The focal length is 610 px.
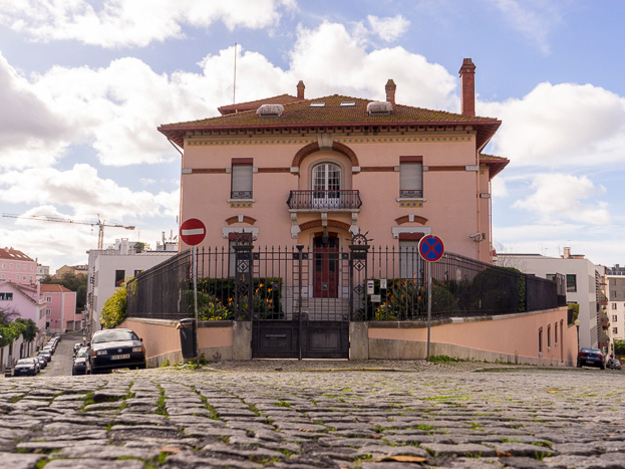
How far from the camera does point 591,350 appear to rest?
33.1m

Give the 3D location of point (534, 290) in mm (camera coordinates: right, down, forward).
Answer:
(8476, 2145, 23192)

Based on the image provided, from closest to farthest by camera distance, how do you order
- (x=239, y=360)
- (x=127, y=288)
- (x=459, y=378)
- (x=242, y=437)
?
(x=242, y=437) < (x=459, y=378) < (x=239, y=360) < (x=127, y=288)

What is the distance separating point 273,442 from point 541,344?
22.6m

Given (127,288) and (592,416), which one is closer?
(592,416)

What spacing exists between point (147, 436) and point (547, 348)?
80.1 feet

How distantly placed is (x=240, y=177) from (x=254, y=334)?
48.0ft

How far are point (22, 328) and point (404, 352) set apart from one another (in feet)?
211

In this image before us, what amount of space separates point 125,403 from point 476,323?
12373 millimetres

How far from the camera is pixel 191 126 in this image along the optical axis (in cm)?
2643

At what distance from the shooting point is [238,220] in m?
26.6

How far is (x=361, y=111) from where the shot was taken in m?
27.9

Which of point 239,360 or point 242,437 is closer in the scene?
point 242,437

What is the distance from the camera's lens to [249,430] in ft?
14.5

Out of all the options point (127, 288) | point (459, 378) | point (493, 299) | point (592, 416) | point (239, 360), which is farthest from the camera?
point (127, 288)

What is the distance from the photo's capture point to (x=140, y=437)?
3.97 metres

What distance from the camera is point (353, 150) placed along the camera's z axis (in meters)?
26.4

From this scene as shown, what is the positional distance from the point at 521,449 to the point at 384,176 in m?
22.6

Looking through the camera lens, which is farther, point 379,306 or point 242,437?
point 379,306

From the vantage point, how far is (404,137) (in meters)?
26.3

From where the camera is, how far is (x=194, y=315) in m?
13.9

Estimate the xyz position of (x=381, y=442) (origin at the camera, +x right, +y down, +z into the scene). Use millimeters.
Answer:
(483, 1449, 4229)

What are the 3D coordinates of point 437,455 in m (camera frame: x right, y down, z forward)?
(0.81, 1.43, 3.92)
